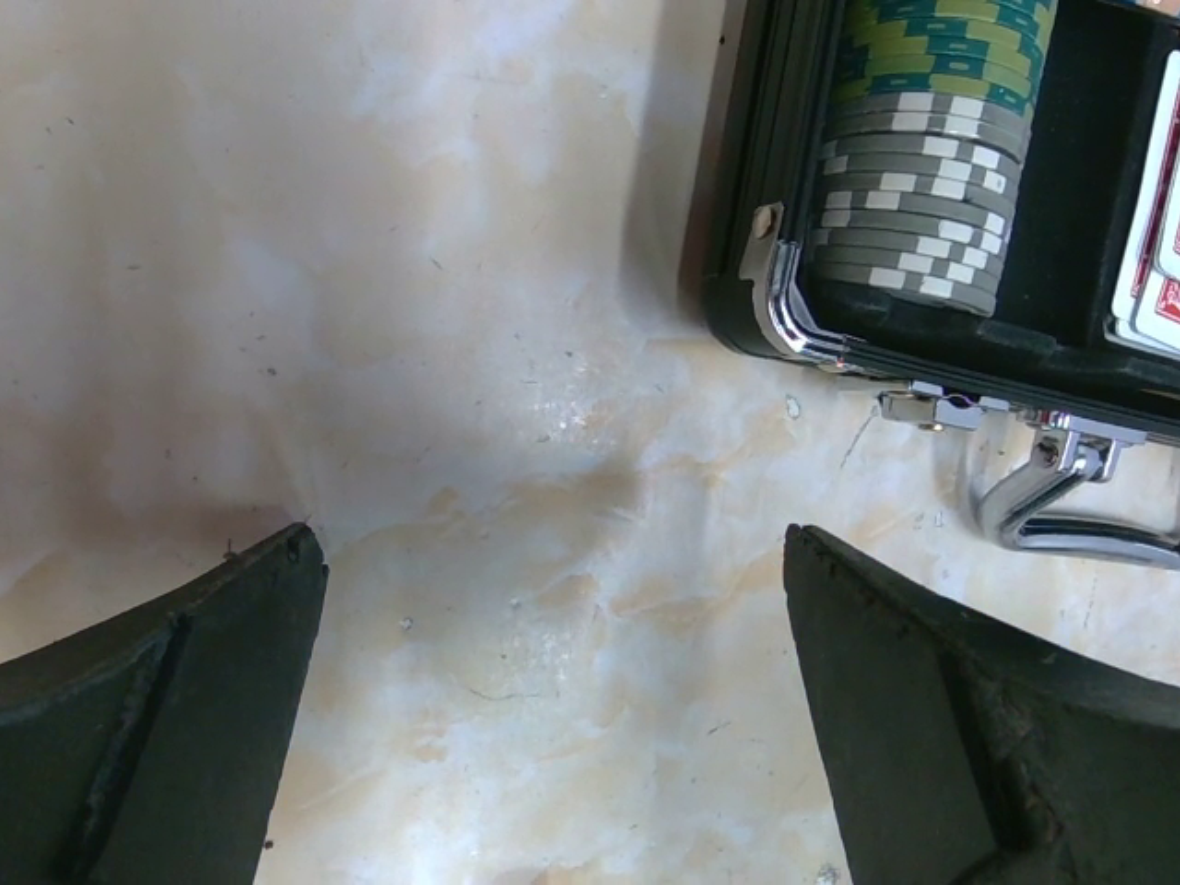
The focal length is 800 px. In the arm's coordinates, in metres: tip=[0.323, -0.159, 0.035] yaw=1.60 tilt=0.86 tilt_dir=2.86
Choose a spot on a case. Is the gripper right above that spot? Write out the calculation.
Case: at (1105, 397)
Where the gripper would land: (517, 527)
Gap right in the picture ≈ 0.140 m
Gap up in the picture ≈ 0.029 m
Picture right, in the arm's axes = (cos(yaw), sin(yaw)) = (cos(1.60), sin(1.60)) = (-0.029, 1.000)
Picture up, in the arm's axes = (-sin(yaw), cos(yaw)) = (-1.000, -0.029)
Move = gap right · picture right + gap up · picture up = 0.140 · (-0.029, 1.000) + 0.029 · (-1.000, -0.029) = (-0.033, 0.139) m
New position = tip + move = (0.323, -0.159) + (-0.033, 0.139) = (0.290, -0.020) m
Distance to move = √((-0.033)² + 0.139²) = 0.143 m
Lined up (within 0.02 m)? 0.143 ≥ 0.02, so no
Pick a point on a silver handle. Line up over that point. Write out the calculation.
Silver handle: at (1077, 447)
Where the gripper would land: (517, 527)
Gap right in the picture ≈ 0.127 m
Gap up in the picture ≈ 0.017 m
Picture right, in the arm's axes = (cos(yaw), sin(yaw)) = (cos(1.60), sin(1.60)) = (-0.029, 1.000)
Picture up, in the arm's axes = (-sin(yaw), cos(yaw)) = (-1.000, -0.029)
Move = gap right · picture right + gap up · picture up = 0.127 · (-0.029, 1.000) + 0.017 · (-1.000, -0.029) = (-0.021, 0.127) m
New position = tip + move = (0.323, -0.159) + (-0.021, 0.127) = (0.302, -0.032) m
Distance to move = √((-0.021)² + 0.127²) = 0.129 m
Already lined up (within 0.02 m)? 0.129 ≥ 0.02, so no
